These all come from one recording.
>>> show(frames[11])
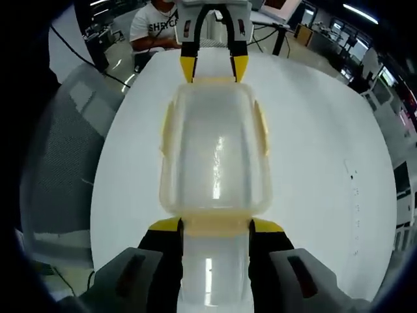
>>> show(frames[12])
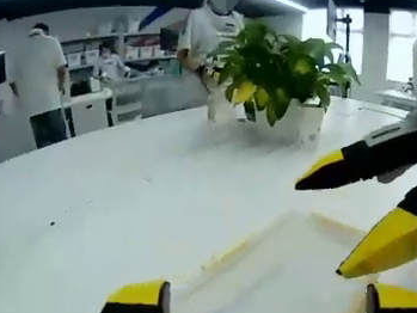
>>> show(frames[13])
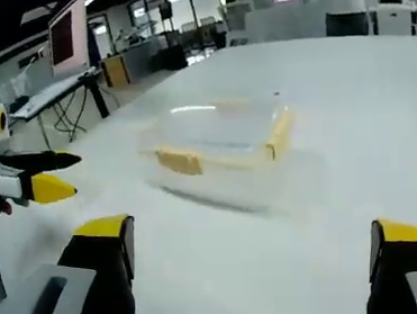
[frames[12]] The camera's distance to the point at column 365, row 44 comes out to 440.0cm.
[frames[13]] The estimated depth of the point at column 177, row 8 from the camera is 511.3cm.
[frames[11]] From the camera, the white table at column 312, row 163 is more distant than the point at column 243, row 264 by 6.3cm.
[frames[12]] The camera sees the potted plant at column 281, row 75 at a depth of 56.7cm.
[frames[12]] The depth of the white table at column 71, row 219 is 37.6cm.
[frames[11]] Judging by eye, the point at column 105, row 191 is 19.7cm from the camera.
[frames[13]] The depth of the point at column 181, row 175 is 25.3cm.
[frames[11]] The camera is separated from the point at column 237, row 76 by 16.9cm.
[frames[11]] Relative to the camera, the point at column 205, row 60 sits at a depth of 35.2cm.
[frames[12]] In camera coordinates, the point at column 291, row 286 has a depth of 22.7cm.
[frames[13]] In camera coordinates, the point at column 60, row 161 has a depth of 30.5cm.
